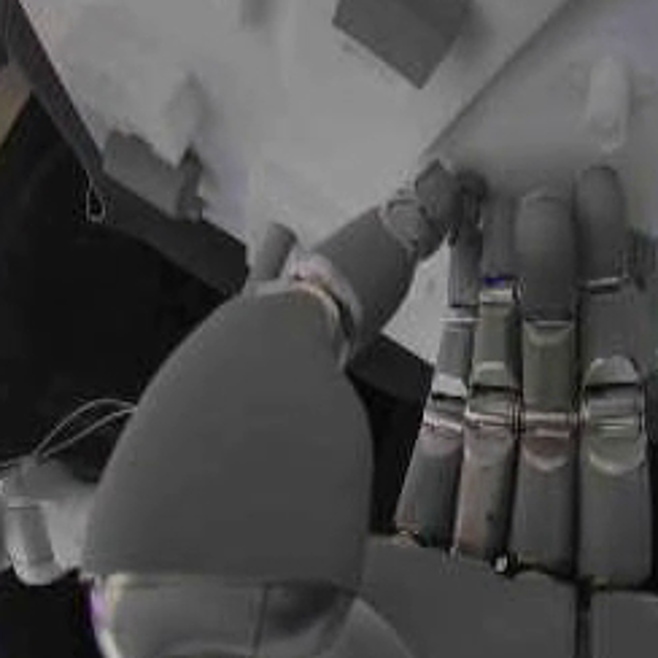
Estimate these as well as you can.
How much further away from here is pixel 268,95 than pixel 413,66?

The front-to-back separation from pixel 413,66 back to pixel 268,95 is 7.1 cm.

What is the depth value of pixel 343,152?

The estimated depth of pixel 343,152 from the camera is 13.6 cm.

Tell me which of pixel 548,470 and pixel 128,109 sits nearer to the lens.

When pixel 548,470 and pixel 128,109 are compared by distance to the camera, the closer is pixel 548,470.

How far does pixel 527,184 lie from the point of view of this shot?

Relative to the camera, pixel 527,184 sits at a depth of 10.2 cm.

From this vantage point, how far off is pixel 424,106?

Seen from the camera, pixel 424,106 lies at a depth of 9.4 cm.

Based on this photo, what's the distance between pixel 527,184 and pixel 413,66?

Pixel 527,184 and pixel 413,66 sit about 6.1 cm from each other.

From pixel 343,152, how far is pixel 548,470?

The segment joining pixel 343,152 and pixel 548,470 has a length of 11.3 cm.

